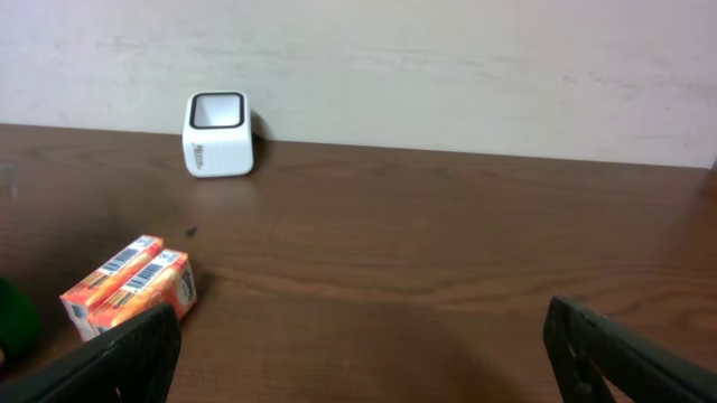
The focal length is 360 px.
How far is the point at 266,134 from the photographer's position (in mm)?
617

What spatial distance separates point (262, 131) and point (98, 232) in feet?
0.984

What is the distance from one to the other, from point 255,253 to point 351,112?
0.311 meters

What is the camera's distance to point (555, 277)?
1.169 feet

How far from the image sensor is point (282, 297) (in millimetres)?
319

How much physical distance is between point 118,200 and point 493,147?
55.4 cm

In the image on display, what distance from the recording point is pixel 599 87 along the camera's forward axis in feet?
1.805

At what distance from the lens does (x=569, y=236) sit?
0.416 m

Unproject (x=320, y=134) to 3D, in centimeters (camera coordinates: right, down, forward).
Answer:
(-5.8, -11.0, 61.2)

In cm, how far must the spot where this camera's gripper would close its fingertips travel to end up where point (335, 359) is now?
19.3

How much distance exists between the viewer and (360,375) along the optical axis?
258mm

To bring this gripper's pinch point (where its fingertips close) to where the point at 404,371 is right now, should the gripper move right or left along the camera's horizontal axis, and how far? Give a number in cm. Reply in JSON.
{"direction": "right", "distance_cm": 3.6}

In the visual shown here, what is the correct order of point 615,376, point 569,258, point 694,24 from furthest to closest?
point 694,24 > point 569,258 > point 615,376

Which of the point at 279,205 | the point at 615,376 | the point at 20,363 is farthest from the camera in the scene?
the point at 279,205

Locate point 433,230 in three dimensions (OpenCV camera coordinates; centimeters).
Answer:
(8.9, 3.4, 41.5)

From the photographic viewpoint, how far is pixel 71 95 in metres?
0.600

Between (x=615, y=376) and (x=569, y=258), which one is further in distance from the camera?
(x=569, y=258)

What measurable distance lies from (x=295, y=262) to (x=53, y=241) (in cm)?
25.2

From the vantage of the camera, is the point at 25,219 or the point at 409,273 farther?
the point at 25,219

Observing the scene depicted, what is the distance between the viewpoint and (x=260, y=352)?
0.888 feet

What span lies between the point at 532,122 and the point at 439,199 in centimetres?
24.1

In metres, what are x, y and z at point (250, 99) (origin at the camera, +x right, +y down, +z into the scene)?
(-0.170, -0.163, 0.587)

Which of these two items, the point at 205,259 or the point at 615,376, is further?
the point at 205,259

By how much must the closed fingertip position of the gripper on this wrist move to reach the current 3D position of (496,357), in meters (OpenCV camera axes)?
(0.108, 0.085, 0.180)

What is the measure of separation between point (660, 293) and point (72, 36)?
0.828 metres

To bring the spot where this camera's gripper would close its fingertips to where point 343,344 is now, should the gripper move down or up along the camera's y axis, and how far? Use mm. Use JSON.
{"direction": "down", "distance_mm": 76}

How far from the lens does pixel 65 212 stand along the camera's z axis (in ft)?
1.357
